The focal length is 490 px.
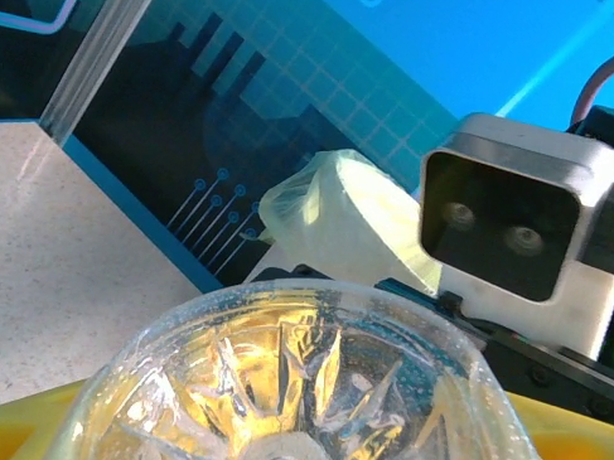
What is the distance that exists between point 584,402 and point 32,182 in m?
0.667

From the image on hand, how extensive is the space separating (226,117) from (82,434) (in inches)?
26.82

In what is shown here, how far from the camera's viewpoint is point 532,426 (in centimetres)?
7.2

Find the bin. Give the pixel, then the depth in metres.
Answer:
[348,217], 0.416 metres

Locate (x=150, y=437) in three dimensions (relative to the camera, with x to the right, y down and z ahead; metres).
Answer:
(-0.021, 0.028, 0.064)

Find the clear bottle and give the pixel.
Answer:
[285, 426]

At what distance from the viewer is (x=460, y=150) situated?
5.10 inches

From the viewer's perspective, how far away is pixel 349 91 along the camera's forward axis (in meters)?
0.656

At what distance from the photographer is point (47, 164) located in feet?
2.222

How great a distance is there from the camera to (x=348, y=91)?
656 millimetres

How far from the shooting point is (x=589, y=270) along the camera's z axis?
0.451 feet

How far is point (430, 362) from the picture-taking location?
0.071 m

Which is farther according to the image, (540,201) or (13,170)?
(13,170)

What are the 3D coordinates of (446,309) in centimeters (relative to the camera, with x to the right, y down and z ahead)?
(4.9, 2.8, 17.7)

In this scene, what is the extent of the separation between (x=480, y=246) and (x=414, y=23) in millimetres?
547

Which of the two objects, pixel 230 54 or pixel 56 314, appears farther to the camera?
pixel 230 54

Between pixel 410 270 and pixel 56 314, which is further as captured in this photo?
pixel 56 314

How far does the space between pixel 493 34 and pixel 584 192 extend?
55.1 centimetres

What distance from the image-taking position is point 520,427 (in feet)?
0.233
